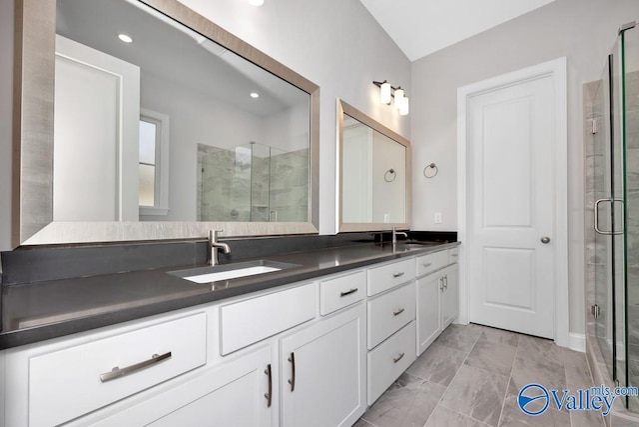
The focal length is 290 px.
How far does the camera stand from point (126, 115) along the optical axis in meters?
1.08

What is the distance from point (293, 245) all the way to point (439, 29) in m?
2.54

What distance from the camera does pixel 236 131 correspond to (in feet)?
4.81

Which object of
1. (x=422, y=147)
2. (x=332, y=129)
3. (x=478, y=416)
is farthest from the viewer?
(x=422, y=147)

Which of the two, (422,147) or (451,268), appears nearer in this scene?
(451,268)

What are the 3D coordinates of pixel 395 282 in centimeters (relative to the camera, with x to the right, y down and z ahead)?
(44, 40, 167)

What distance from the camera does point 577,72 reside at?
91.3 inches

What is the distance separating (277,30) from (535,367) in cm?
274

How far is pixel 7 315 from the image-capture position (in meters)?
0.57

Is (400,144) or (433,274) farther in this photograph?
(400,144)

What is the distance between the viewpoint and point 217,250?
1.33m

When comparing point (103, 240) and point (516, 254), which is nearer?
point (103, 240)

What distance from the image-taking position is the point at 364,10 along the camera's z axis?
2461 millimetres

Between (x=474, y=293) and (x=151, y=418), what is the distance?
2.89m

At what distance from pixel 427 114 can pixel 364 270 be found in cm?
235

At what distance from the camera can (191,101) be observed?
1.30 meters

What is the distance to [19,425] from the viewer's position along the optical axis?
503mm

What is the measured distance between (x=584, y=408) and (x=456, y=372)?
0.63m

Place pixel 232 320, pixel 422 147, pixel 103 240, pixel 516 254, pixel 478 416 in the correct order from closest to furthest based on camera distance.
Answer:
pixel 232 320
pixel 103 240
pixel 478 416
pixel 516 254
pixel 422 147

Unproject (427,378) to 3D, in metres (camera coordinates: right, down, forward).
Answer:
(0.68, 1.04, 1.83)

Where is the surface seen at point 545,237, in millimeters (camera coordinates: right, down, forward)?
(1925, 204, 2463)

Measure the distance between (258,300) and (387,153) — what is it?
2.19 metres

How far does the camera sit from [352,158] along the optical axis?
2256 mm
